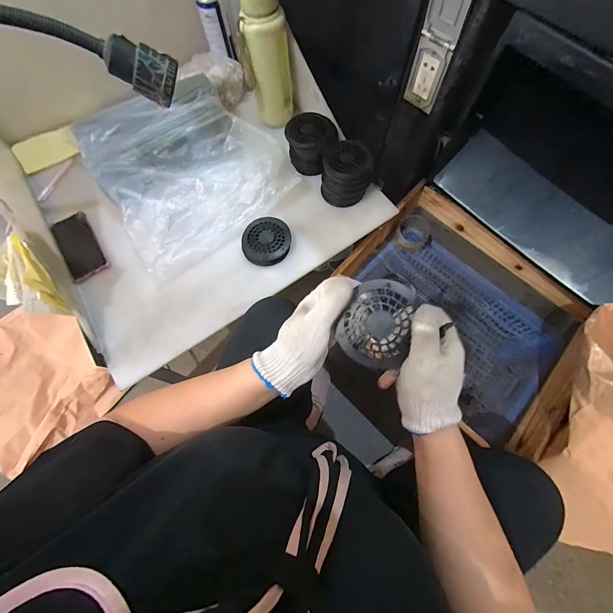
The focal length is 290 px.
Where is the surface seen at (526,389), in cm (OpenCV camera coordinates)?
(51.3, 19.3, 67.6)

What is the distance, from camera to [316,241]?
2.086 ft

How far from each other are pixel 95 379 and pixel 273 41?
953mm

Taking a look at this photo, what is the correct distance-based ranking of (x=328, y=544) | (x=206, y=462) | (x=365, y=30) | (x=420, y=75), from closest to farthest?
(x=328, y=544)
(x=206, y=462)
(x=420, y=75)
(x=365, y=30)

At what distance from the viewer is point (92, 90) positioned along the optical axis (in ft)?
3.01

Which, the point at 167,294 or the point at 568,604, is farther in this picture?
the point at 568,604

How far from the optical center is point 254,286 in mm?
596

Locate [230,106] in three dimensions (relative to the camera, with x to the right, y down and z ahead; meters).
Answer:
(-0.200, -0.524, 0.761)

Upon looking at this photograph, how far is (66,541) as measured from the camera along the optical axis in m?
0.18

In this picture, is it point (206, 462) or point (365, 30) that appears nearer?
point (206, 462)

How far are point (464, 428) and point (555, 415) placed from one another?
0.622 ft

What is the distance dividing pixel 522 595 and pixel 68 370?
3.858 ft

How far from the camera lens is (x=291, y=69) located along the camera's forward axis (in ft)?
2.14

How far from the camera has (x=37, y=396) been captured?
86.4cm

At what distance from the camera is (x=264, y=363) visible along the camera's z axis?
0.33 metres

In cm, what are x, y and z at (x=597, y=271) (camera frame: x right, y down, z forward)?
(62.3, -7.5, 62.1)

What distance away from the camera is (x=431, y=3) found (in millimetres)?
475

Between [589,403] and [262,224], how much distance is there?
0.66 meters

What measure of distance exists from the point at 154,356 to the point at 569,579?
3.697 ft

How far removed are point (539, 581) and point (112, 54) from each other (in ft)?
4.68

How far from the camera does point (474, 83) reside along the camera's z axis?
0.52 m

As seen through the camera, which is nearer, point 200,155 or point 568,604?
point 200,155

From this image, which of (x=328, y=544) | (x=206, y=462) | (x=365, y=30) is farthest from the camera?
(x=365, y=30)
